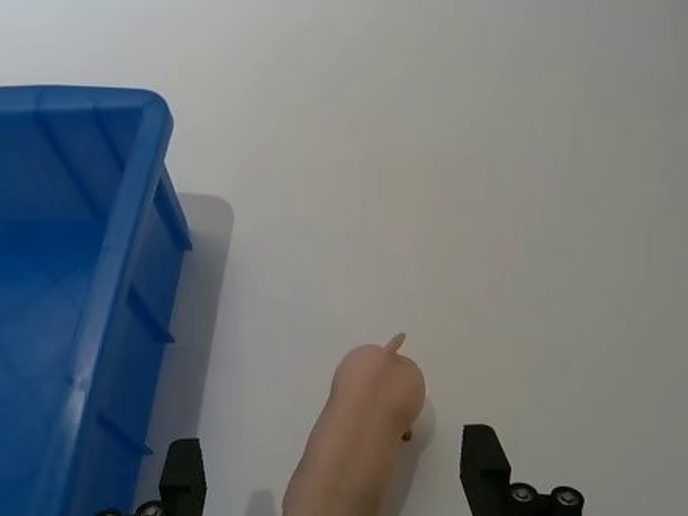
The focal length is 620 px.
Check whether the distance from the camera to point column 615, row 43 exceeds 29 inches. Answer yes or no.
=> No
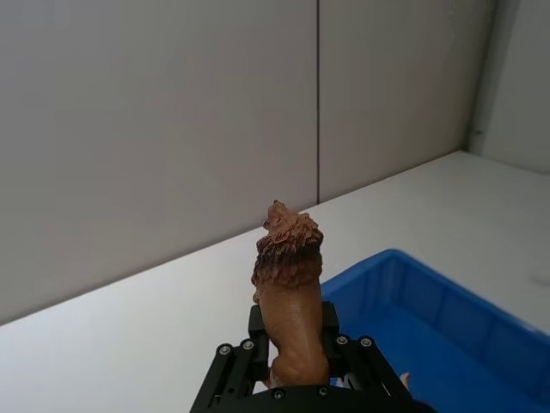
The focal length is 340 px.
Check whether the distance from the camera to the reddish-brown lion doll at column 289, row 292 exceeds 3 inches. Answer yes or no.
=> Yes
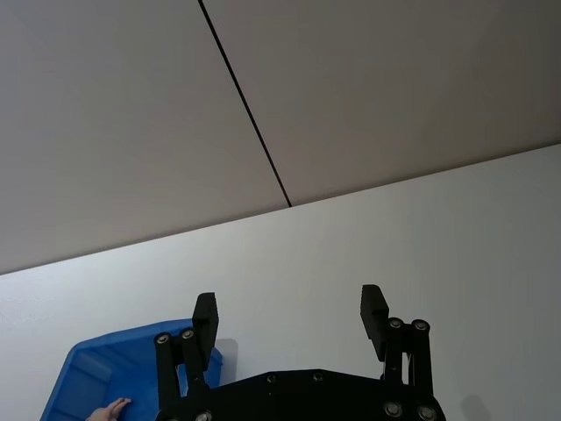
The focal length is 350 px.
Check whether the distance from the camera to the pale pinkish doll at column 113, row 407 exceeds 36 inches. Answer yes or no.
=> No
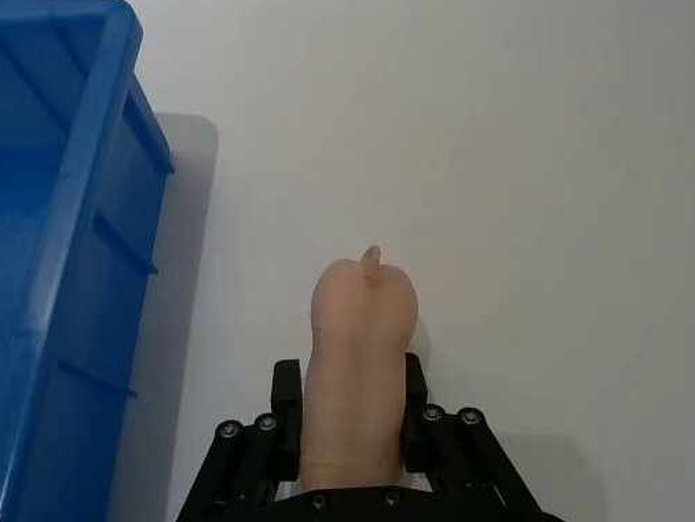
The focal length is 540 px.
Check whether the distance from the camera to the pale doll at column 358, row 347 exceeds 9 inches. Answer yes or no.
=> No
